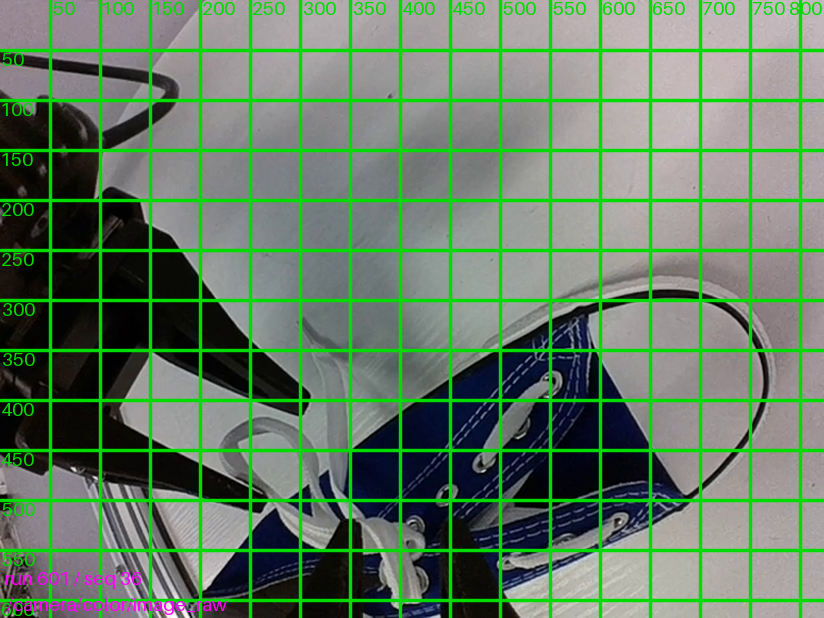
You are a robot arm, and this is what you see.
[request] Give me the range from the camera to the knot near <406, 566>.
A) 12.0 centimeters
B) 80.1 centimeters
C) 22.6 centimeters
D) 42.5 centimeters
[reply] A)
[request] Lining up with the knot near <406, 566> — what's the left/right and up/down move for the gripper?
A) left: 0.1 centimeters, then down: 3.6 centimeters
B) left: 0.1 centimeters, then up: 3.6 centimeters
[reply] A)
